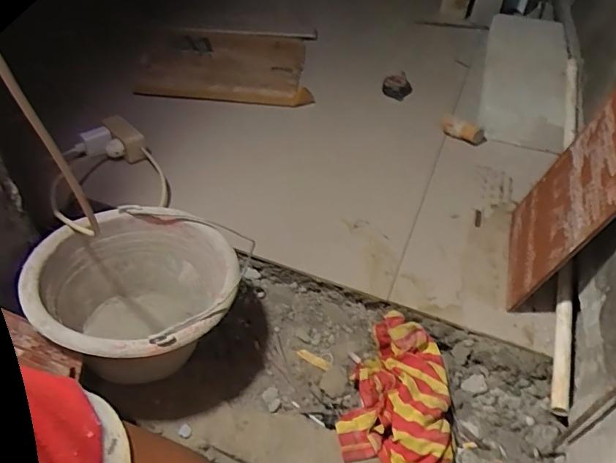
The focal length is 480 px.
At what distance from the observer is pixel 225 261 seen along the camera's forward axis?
2.245ft

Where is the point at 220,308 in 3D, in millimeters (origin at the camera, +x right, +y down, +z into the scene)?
(-110, 97, 601)

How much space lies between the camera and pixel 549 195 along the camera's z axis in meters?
0.792

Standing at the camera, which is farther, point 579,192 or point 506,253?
point 506,253

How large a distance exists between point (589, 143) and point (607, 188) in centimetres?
13.5

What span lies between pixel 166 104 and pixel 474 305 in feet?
2.951

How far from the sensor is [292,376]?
29.01 inches

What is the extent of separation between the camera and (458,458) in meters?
0.629

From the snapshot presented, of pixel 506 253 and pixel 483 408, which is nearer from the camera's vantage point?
pixel 483 408

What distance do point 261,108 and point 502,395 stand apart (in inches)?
34.04

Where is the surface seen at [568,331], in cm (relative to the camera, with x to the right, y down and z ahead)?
(39.2, 15.0, 71.7)

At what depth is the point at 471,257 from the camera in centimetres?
84.3

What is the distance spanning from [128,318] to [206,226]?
0.193 m

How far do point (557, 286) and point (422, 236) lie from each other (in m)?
0.231

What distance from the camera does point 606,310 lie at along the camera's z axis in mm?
618

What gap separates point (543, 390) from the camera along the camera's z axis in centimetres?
70.4

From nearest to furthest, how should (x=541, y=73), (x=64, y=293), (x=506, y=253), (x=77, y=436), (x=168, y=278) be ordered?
(x=77, y=436), (x=64, y=293), (x=168, y=278), (x=506, y=253), (x=541, y=73)

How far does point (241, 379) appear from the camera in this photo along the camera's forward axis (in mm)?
718

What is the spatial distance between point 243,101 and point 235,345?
0.659 metres

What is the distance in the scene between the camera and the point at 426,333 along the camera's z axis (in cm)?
73.3

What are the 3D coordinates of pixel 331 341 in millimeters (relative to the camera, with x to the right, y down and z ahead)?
(39, 179, 781)

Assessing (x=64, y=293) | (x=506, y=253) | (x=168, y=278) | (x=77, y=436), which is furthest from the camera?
(x=506, y=253)

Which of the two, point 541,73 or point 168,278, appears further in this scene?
point 541,73
